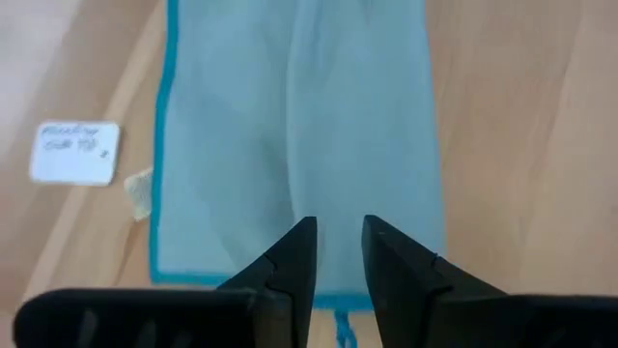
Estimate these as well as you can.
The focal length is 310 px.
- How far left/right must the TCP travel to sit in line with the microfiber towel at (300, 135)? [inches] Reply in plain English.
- I'd say 0.6 in to the left.
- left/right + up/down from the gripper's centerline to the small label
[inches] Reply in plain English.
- That's 5.7 in to the left and 0.3 in up.
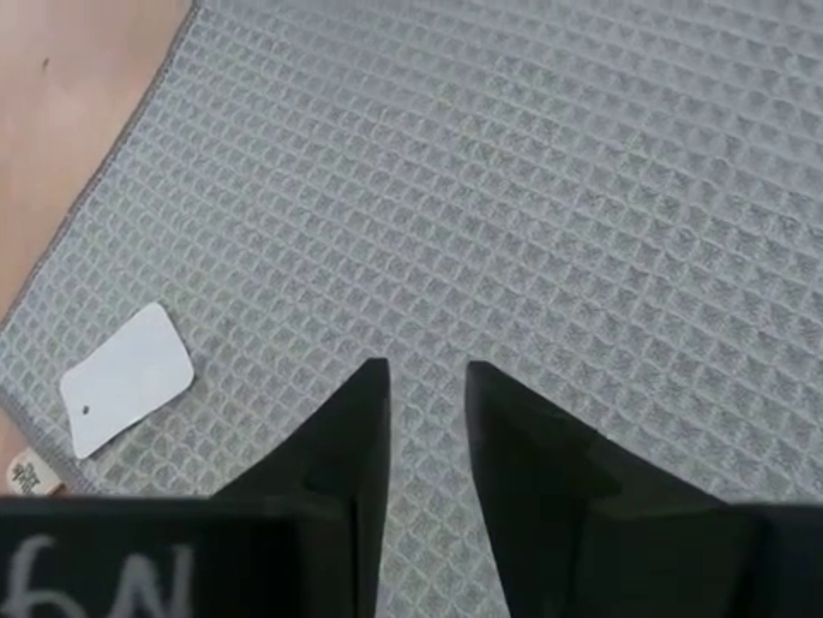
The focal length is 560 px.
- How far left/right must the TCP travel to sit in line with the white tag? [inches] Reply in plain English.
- I'd say 3.5 in to the left.
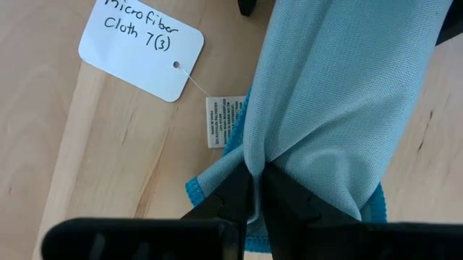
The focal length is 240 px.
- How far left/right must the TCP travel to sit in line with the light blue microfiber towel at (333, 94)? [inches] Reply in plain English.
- I'd say 1.2 in to the right.
